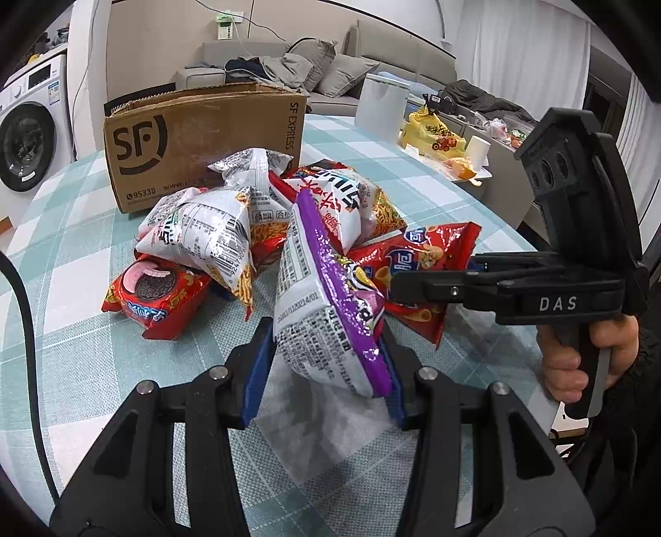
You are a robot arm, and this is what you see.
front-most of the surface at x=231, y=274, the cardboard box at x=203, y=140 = The surface at x=231, y=274
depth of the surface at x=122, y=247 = 23.9 centimeters
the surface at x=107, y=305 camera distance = 14.9 centimeters
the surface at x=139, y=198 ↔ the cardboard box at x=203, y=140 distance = 11.3 centimeters
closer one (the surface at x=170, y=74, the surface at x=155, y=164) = The surface at x=155, y=164
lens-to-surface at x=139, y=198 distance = 26.0 centimeters
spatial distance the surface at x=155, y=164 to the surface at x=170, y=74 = 247.9 centimeters
